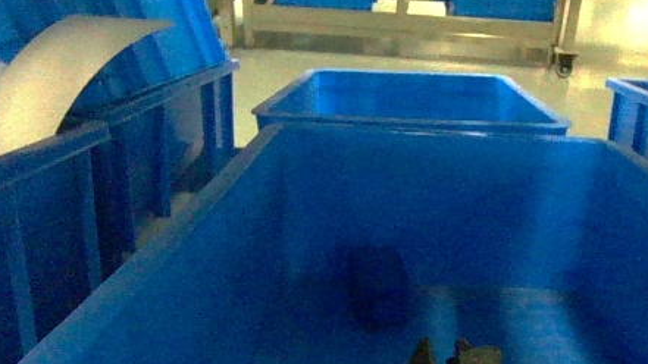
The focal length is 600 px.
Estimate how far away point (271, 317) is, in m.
0.52
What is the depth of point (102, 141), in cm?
49.4
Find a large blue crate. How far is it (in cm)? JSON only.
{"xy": [390, 100], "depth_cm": 97.5}
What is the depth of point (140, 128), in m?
0.62
